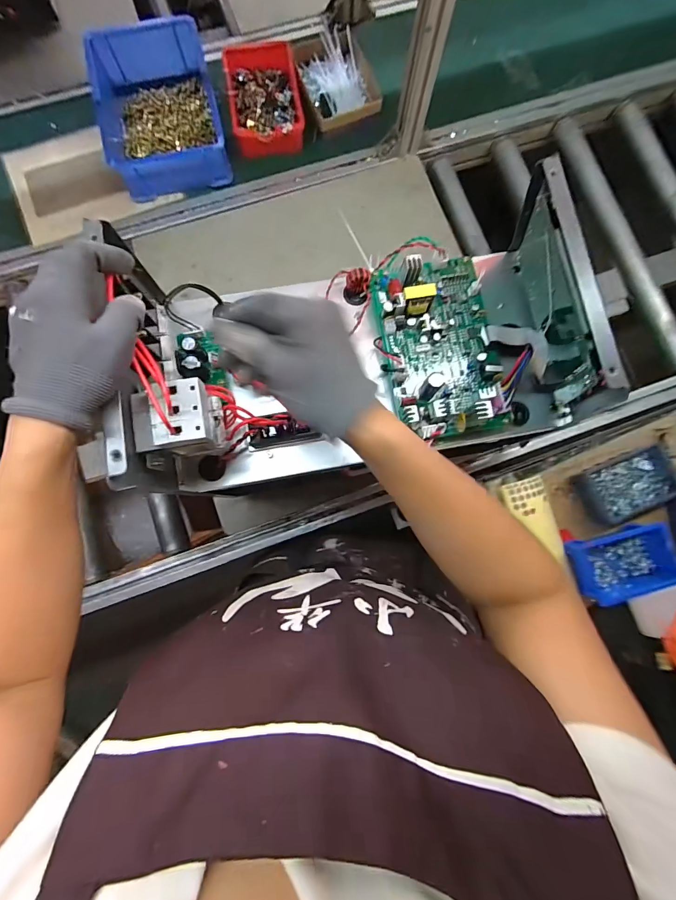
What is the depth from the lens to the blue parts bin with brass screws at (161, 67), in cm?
70.6
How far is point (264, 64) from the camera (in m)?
0.69
